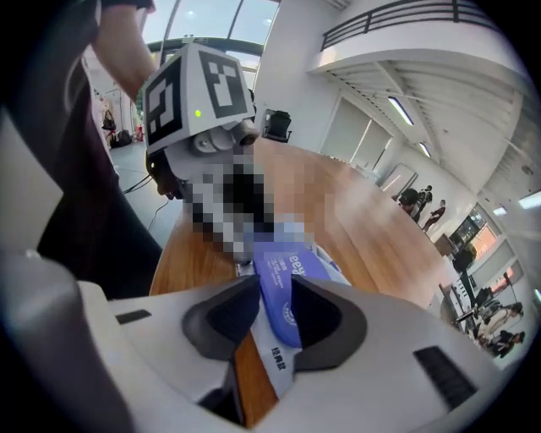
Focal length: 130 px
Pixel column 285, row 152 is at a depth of 0.59 m.
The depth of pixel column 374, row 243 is 0.25 m.
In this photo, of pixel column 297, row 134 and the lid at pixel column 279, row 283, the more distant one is pixel column 297, row 134.
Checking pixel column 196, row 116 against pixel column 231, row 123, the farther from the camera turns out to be pixel column 231, row 123.
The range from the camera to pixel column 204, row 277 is 0.12 m.
